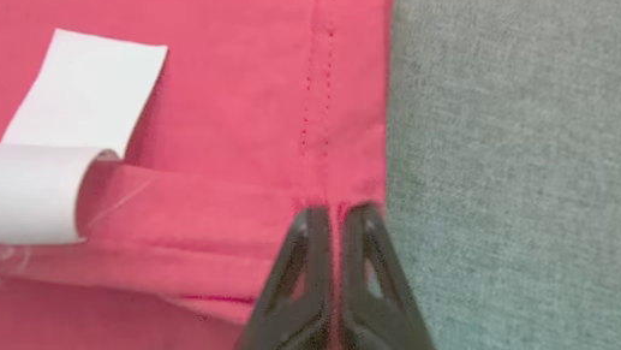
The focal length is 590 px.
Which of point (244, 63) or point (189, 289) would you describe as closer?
point (189, 289)

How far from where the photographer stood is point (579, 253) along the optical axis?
5.76 inches

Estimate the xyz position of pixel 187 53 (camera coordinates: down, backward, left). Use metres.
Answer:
(-0.031, -0.154, 0.032)

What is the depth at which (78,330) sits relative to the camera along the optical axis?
0.13 m

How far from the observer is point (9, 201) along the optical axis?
0.12 meters

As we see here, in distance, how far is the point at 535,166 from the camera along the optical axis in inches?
6.10

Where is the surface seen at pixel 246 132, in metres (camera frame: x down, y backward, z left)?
(-0.010, -0.142, 0.015)

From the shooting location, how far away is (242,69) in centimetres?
15.1

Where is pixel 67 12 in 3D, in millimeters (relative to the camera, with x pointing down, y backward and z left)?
(-44, -160, 65)

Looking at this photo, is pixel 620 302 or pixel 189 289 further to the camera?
pixel 620 302

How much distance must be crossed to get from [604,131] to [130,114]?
4.92 inches

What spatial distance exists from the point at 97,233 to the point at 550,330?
0.345 ft

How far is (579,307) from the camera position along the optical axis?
0.463ft

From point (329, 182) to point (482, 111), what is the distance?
55mm

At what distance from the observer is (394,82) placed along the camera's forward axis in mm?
164

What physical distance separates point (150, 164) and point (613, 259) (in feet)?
0.38

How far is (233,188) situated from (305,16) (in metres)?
0.06

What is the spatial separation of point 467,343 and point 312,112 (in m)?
0.07

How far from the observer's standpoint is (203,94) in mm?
148

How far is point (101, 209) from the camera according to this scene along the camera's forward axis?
0.13 metres

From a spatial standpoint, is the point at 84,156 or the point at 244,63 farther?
the point at 244,63
